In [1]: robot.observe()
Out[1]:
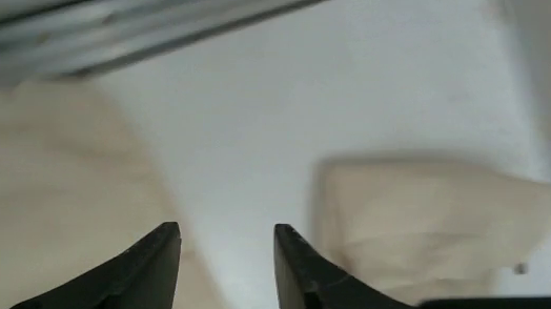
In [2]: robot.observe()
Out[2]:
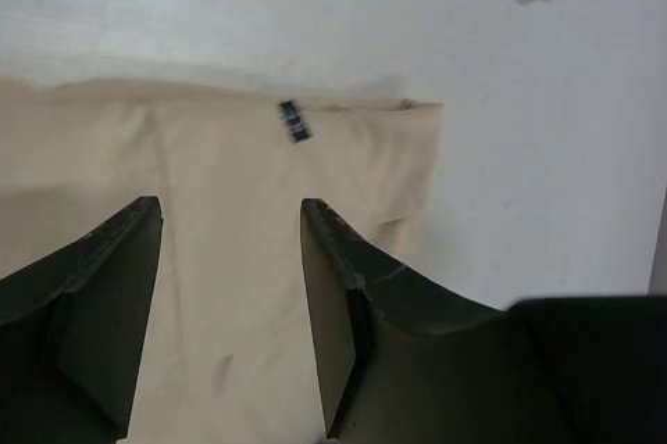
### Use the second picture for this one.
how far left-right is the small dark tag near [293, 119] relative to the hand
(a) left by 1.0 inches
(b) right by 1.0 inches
(b)

